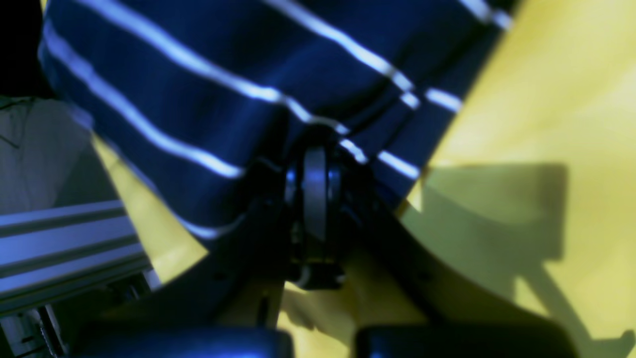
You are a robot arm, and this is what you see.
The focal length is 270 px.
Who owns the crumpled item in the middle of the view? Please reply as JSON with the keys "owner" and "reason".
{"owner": null, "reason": "The photo doesn't show who owns it, so I can't tell."}
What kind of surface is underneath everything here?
A plain yellow surface
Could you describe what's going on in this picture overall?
A close-up, tilted view shows a dark navy cloth with white stripes bunched up over a yellow surface. Blurry dark gripper parts reach in from the bottom edge toward the cloth, and a shadow falls on the surface at the right. A greyish area is visible past the surface's edge at the left.
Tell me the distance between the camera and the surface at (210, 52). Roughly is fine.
0.11m
